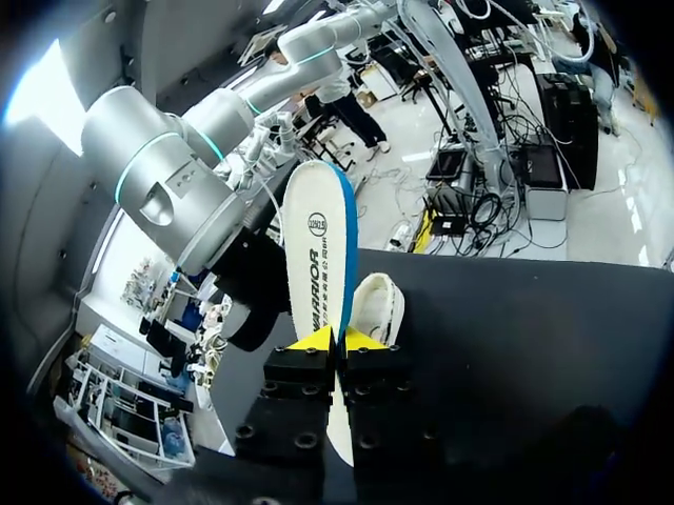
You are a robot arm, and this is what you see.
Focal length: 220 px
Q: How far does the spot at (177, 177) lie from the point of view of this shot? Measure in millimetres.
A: 148
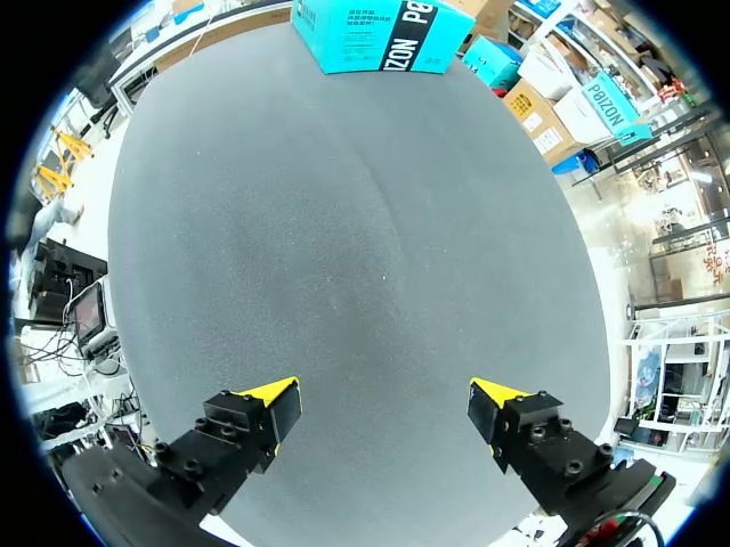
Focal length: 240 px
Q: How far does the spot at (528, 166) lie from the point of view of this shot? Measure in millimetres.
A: 306
